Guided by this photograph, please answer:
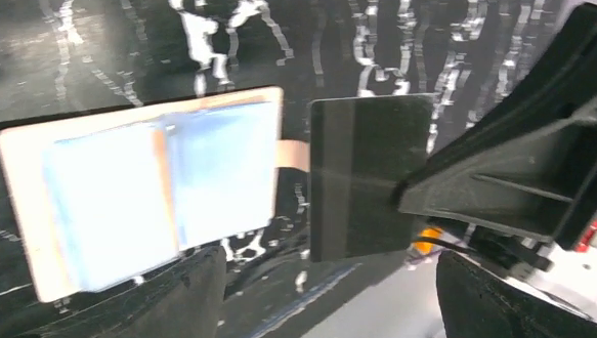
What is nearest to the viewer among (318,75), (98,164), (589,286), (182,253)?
(98,164)

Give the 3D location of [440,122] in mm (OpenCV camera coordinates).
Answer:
(157, -51, 478)

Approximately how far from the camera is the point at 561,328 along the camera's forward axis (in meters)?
0.073

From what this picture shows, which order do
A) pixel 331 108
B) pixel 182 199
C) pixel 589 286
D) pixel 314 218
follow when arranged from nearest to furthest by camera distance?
pixel 331 108, pixel 314 218, pixel 182 199, pixel 589 286

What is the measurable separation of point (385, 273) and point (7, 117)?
0.443 m

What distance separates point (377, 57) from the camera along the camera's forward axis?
35.9 cm

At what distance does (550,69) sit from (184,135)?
0.633 feet

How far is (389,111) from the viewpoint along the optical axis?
7.07 inches

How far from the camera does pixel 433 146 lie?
0.488 metres

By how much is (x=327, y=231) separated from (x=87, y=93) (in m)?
0.134

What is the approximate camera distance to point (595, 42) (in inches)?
7.15

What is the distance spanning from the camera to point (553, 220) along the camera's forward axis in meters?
0.201

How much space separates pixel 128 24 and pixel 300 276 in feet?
0.912

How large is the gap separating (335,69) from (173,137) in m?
0.135

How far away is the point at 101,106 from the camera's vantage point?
232 mm

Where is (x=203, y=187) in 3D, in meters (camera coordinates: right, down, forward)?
(-0.059, 0.012, 0.285)

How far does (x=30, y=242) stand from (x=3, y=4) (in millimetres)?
113

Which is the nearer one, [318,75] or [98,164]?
[98,164]

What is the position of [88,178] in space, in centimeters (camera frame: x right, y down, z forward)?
(-10.6, 0.5, 23.3)

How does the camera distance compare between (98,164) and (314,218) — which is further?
(98,164)

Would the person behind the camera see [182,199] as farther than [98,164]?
Yes

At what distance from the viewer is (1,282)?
0.235 m

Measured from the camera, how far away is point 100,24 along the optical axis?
216 mm
